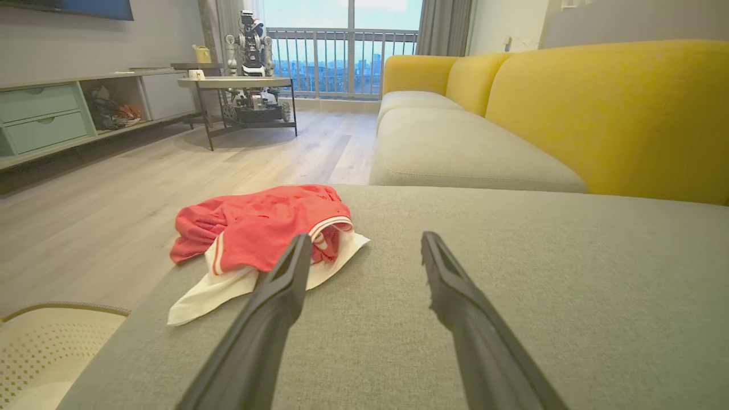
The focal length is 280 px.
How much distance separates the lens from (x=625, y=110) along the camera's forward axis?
2.107ft

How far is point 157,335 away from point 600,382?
0.37 m

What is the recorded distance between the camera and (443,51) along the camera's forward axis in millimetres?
3282

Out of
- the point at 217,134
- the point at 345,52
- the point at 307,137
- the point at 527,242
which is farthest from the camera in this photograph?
the point at 345,52

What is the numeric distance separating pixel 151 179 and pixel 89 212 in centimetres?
38.4

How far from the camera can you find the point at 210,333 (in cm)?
24.2

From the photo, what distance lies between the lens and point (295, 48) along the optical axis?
366.1 centimetres

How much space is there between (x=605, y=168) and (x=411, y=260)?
0.69 metres

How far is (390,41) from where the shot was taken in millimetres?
3485

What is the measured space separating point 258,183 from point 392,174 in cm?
96.3

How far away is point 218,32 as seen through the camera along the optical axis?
9.979 feet

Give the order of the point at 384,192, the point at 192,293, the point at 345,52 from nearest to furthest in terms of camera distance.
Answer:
the point at 192,293 → the point at 384,192 → the point at 345,52

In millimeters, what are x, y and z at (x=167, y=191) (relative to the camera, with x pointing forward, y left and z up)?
(1377, 973, 25)

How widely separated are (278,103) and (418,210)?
2826mm

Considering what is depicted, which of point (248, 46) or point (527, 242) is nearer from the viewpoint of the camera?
point (527, 242)

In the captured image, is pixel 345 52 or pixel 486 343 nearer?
pixel 486 343

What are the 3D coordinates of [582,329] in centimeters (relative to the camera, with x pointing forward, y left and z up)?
(23.9, -19.6, -11.8)

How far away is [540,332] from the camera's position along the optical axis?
238 millimetres

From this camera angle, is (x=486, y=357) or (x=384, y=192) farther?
(x=384, y=192)

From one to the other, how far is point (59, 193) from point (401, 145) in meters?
1.70

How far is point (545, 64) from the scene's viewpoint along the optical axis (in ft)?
3.36

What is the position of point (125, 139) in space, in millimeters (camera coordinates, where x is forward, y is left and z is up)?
(2203, 1921, 461)

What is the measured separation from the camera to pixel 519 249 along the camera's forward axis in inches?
13.24
